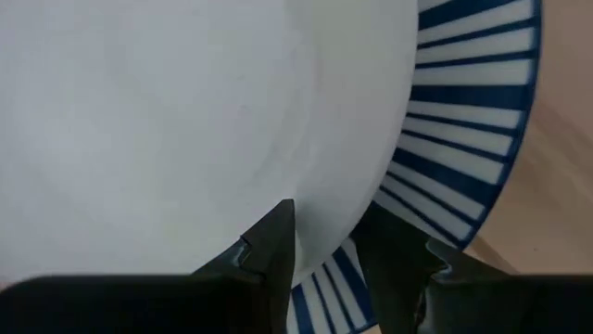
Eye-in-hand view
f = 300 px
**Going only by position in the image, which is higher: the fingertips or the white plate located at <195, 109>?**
the white plate located at <195, 109>

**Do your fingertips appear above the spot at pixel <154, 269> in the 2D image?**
yes

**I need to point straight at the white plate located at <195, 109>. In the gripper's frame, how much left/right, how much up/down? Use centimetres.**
left: 5.5 cm / up: 3.3 cm

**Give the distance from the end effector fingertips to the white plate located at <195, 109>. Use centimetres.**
around 7.4 cm

